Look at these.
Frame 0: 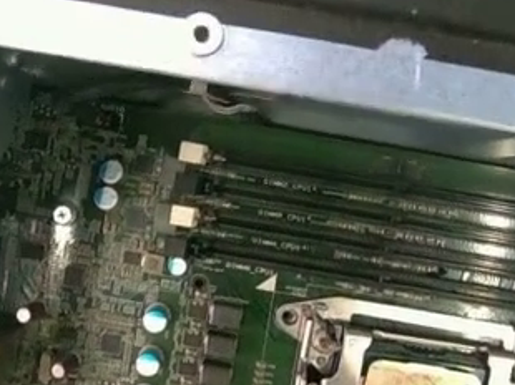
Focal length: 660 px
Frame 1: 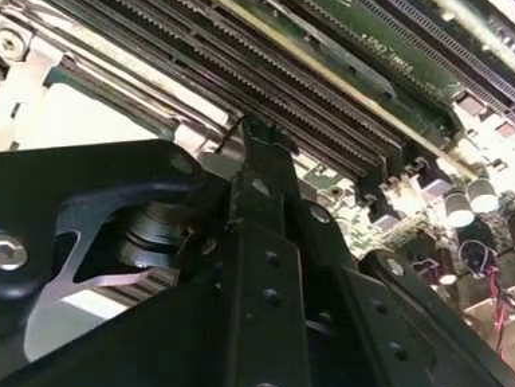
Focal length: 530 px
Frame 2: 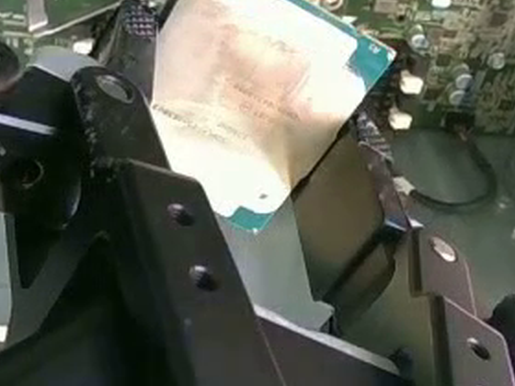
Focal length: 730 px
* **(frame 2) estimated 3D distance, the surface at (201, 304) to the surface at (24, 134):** 4 centimetres
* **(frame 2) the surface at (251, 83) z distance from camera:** 14 centimetres
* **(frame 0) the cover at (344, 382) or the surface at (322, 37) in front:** the surface at (322, 37)
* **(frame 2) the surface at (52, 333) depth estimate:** 7 centimetres
